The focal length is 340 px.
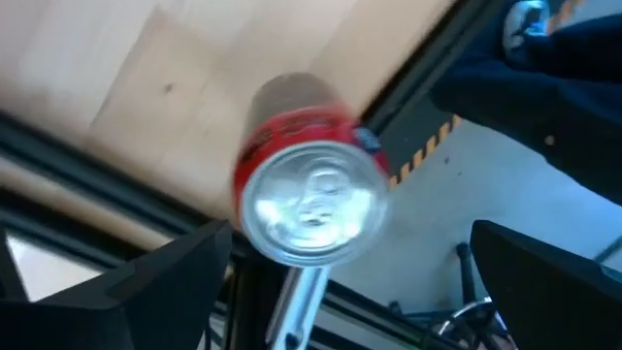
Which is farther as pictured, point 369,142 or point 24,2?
point 24,2

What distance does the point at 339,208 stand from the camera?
0.409 ft

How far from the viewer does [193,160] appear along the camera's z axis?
0.243m

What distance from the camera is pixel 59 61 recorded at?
20.4 cm

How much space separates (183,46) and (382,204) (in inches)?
6.38

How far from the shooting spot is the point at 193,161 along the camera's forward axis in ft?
0.799

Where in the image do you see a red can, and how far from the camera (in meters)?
(311, 203), 0.123 meters

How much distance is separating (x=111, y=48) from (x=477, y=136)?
1198 mm

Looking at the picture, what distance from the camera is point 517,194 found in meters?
1.305

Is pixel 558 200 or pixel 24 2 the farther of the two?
pixel 558 200

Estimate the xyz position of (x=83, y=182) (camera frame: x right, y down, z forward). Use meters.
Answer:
(-0.153, 0.005, 0.225)

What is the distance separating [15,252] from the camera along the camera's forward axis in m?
0.253

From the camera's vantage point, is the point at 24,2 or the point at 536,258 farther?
the point at 24,2

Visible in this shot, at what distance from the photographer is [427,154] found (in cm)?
111.9

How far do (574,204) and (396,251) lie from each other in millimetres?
774

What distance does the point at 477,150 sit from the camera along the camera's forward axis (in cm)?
119.2

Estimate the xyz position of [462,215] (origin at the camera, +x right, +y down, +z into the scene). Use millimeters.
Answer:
(610, 162, 1324)
